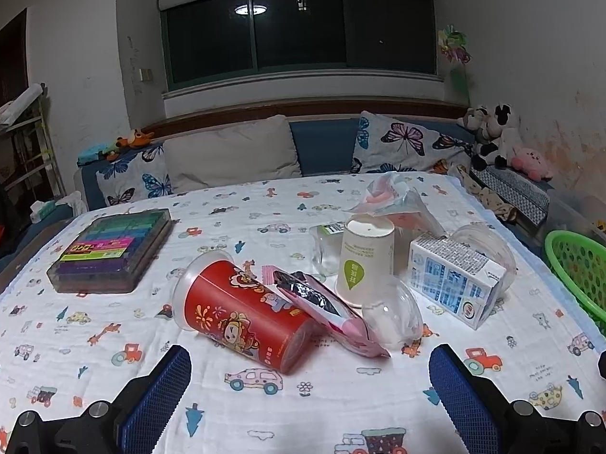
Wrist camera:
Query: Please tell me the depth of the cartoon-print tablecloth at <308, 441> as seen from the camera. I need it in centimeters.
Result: approx. 20.1 centimeters
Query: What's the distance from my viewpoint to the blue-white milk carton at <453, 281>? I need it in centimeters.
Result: approx. 27.9 centimeters
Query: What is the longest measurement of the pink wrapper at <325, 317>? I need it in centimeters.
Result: approx. 13.0 centimeters
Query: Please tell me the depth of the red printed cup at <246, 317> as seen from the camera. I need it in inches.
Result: approx. 9.4 inches
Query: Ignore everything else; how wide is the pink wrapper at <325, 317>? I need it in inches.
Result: approx. 1.0 inches
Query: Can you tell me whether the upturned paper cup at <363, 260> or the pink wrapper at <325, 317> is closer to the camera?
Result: the pink wrapper
